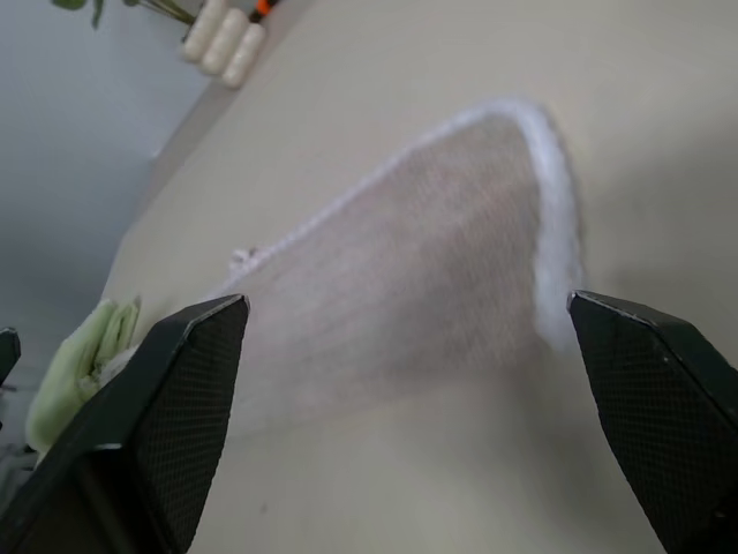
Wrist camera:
The distance of the surface at (698, 372) from the surface at (521, 177) is about 12 centimetres.
From the look of it, the surface at (321, 387) is 21 centimetres from the camera.
Seen from the camera, the surface at (533, 120) lies at a depth of 17 centimetres.
In camera coordinates, the surface at (443, 488) has a depth of 15 centimetres.
The vector from the surface at (533, 120) to the surface at (321, 387) has a length of 15 centimetres.
